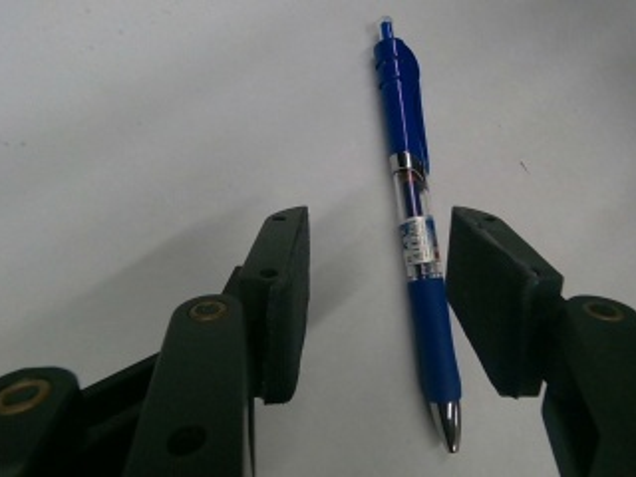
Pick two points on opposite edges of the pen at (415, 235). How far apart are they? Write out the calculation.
Actual size ≈ 1.1 cm
Endpoints: (402, 238), (434, 233)
Size in the image = √((434 - 402)² + (238 - 233)²) = 32 px
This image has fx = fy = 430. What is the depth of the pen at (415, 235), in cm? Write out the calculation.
Distance from the camera = focal length × actual size / size in the image = 430 × 1.1 / 32 = 14.8 cm
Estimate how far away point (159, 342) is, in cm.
12.2
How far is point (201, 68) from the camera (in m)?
0.141
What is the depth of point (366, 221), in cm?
14.9
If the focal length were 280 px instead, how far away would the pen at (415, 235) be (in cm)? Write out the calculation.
Distance from the camera = focal length × actual size / size in the image = 280 × 1.1 / 32 = 9.6 cm
